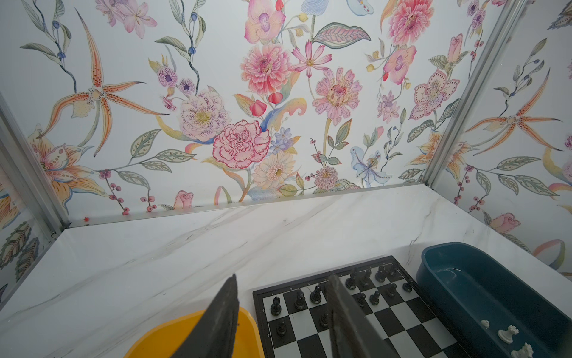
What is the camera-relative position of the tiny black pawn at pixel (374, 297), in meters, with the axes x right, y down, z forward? (0.164, 0.207, 0.360)
